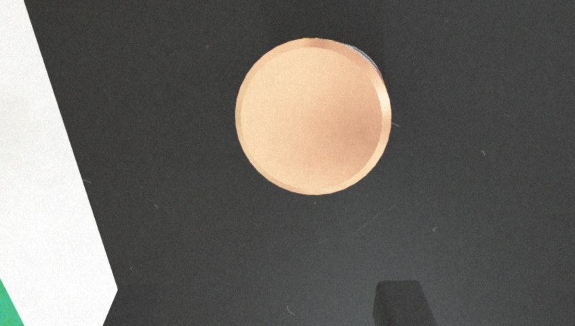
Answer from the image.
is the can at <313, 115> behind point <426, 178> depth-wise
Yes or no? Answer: no
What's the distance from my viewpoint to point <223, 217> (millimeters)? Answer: 347 mm
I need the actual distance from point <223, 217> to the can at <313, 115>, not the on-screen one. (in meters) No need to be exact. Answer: 0.17 m
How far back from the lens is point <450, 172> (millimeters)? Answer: 306 mm
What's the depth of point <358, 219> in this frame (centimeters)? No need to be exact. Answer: 33 cm
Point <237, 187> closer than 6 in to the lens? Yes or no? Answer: no
